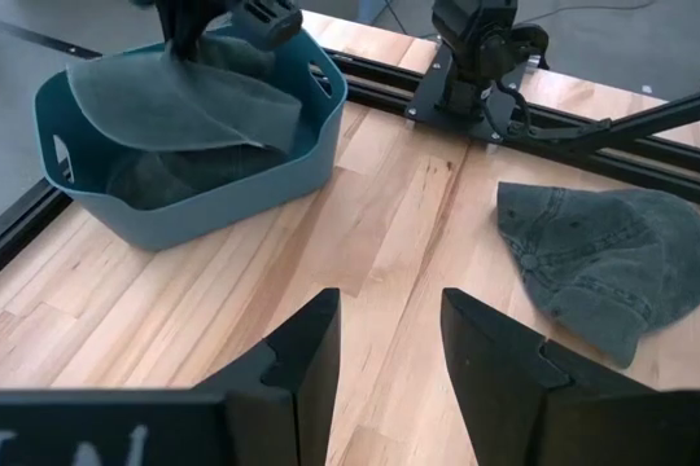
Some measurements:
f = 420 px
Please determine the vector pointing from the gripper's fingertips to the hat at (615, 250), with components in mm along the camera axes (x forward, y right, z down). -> (288, 238, -6)
